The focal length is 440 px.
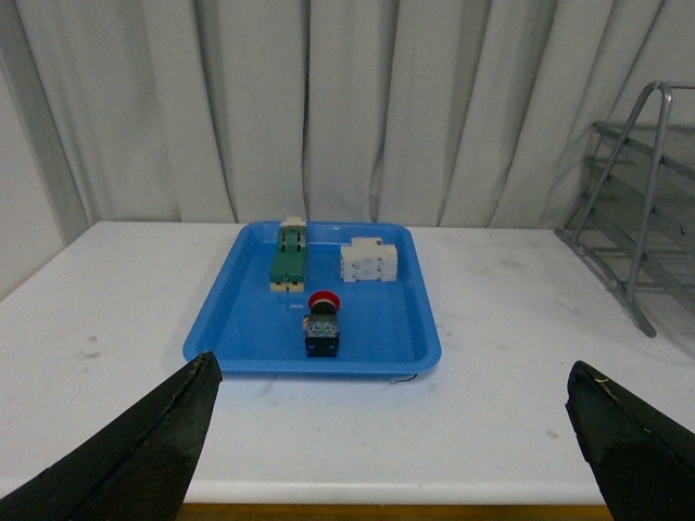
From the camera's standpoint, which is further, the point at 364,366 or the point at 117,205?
the point at 117,205

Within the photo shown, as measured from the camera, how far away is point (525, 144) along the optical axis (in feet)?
2.155

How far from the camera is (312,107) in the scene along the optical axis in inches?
24.73

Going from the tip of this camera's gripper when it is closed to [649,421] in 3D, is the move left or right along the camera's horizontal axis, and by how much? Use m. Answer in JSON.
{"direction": "right", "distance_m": 0.046}

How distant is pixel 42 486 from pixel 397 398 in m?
0.388

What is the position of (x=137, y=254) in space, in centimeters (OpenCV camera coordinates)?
(-31.9, -1.9, 65.7)

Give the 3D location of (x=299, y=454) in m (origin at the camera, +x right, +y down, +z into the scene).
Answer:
(-0.041, 0.160, 0.369)

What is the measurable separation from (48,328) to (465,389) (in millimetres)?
481

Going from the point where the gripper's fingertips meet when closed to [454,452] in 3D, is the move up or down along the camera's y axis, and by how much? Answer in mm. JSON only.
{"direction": "down", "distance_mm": 139}

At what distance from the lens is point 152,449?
0.073m

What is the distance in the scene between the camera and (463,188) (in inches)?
27.86

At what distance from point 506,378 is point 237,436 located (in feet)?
0.902

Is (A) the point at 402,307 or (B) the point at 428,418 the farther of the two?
(A) the point at 402,307

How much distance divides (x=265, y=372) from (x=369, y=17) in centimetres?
47.1

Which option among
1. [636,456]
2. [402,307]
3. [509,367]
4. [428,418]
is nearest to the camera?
[636,456]

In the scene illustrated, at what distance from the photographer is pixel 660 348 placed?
495 mm

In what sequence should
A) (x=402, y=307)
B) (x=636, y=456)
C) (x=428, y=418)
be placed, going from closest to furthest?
(x=636, y=456), (x=428, y=418), (x=402, y=307)

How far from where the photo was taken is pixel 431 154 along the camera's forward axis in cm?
67.5

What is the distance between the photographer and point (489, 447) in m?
0.378

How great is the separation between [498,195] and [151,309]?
55.7 cm

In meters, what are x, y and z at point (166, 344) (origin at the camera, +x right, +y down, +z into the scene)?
(-0.203, 0.087, 0.486)

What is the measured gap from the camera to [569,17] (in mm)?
562

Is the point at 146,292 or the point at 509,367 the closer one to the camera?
the point at 509,367

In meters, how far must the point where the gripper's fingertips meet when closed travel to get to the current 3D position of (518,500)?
0.321

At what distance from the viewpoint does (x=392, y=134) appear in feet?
2.151

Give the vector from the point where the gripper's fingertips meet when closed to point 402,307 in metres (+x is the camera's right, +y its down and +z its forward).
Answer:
(0.061, 0.031, 0.451)

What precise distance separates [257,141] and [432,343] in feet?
1.336
